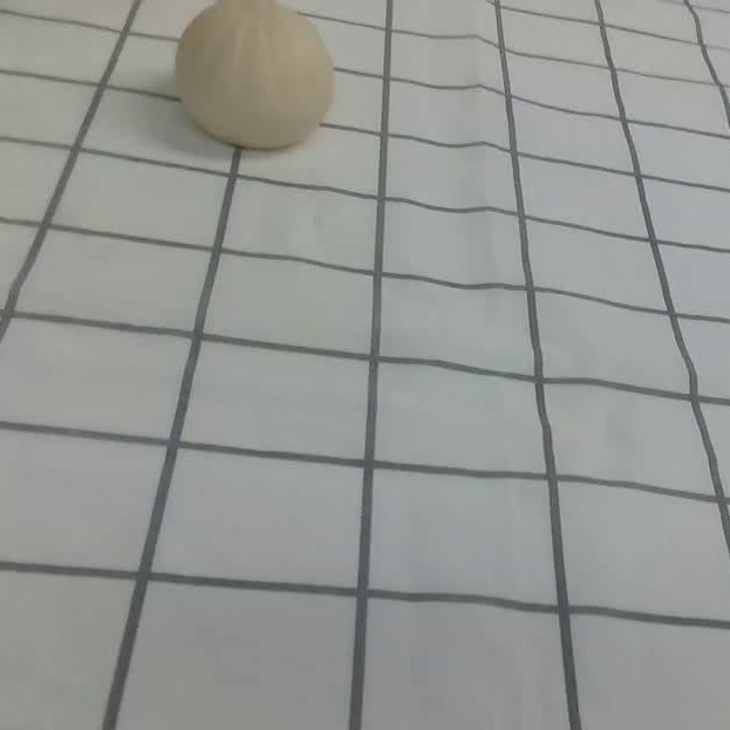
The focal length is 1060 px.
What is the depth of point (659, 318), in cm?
33.8
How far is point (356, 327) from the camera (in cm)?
30.8
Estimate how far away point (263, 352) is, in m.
0.293
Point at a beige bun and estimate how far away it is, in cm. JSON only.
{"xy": [256, 72], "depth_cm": 33.8}
